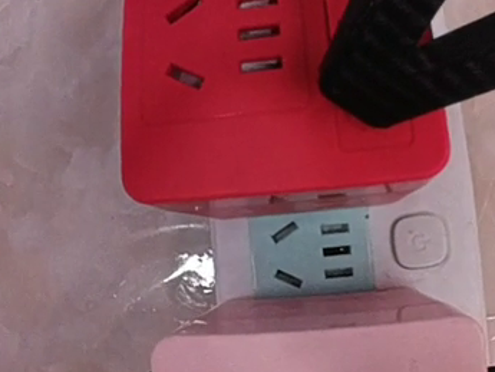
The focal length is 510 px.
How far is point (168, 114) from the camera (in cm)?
8.9
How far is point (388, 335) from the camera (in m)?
0.080
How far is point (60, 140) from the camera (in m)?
0.178
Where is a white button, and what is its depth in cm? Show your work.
Position in the image: (421, 236)
Edge pixels: (416, 214), (424, 268)
Apparent size = sqrt((424 - 416)^2 + (268 - 214)^2) = 55 px
Actual size ≈ 1.6 cm
Distance = focal length * actual size / apparent size = 510 * 1.6 / 55 = 14.8 cm
